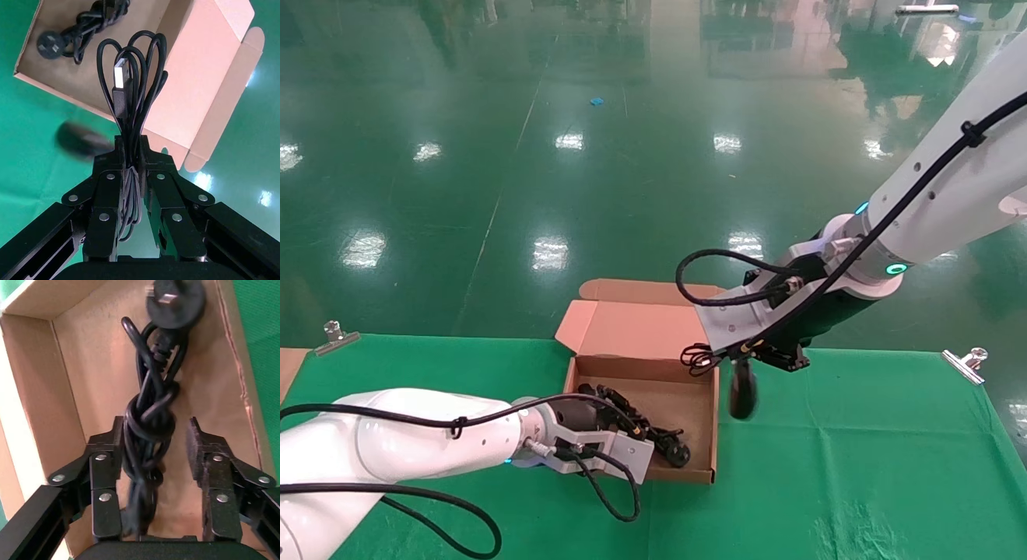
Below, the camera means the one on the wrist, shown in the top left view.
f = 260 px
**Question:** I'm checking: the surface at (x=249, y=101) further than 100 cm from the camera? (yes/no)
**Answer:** No.

